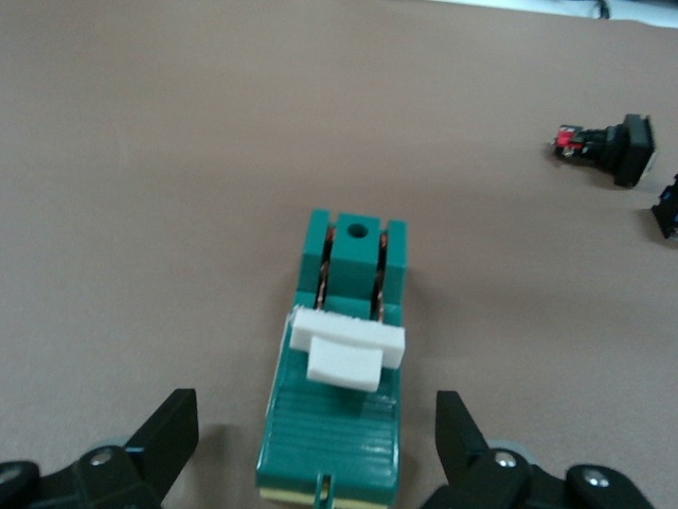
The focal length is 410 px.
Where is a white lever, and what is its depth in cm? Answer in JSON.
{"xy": [348, 349], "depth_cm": 13.2}
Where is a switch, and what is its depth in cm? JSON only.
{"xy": [339, 425], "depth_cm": 12.9}
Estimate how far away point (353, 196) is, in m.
0.259
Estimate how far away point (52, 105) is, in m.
0.298
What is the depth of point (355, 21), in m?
0.480
